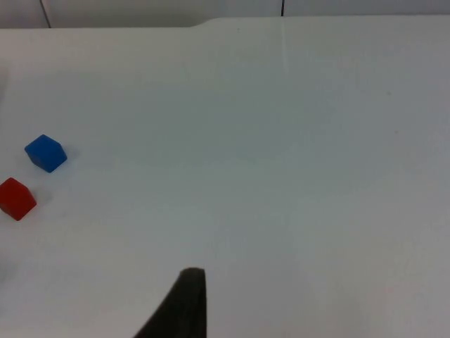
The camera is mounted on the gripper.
How wide should I open the fingers to get around the small blue block @ x=46, y=153, in centimeters? Reply in plain English.

3.8 cm

How far away does the small blue block @ x=46, y=153 sit from the point where this was shot, in centimeters? Reply in plain English.

Its depth is about 49.9 cm.

Estimate the distance between the camera and the red block @ x=17, y=201. Measure in centimeters. Reply in plain English.

Its depth is about 46.2 cm.

